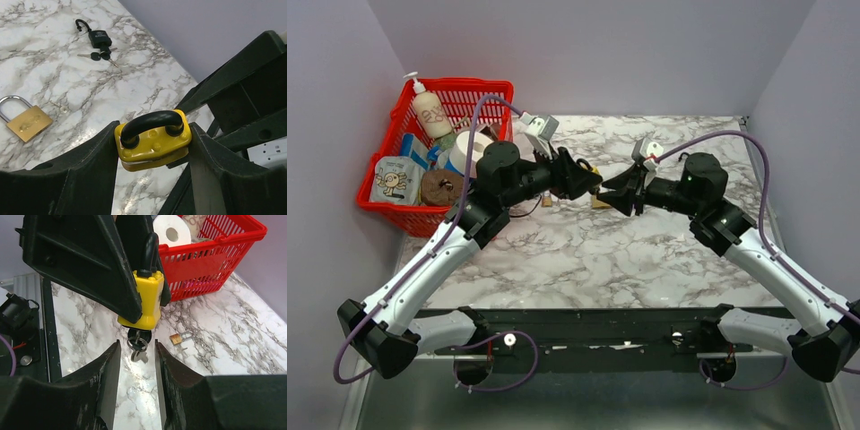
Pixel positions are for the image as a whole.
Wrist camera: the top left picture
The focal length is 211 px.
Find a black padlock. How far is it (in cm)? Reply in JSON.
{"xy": [98, 37], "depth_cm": 60.8}
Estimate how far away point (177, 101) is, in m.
0.687
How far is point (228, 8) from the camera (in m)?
0.647
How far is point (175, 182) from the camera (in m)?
0.541
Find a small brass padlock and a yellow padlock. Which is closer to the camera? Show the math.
Small brass padlock: pixel (25, 122), depth ≈ 41.2 cm
Yellow padlock: pixel (153, 141), depth ≈ 11.7 cm
Compare the depths: 11.7 < 41.2
Answer: yellow padlock
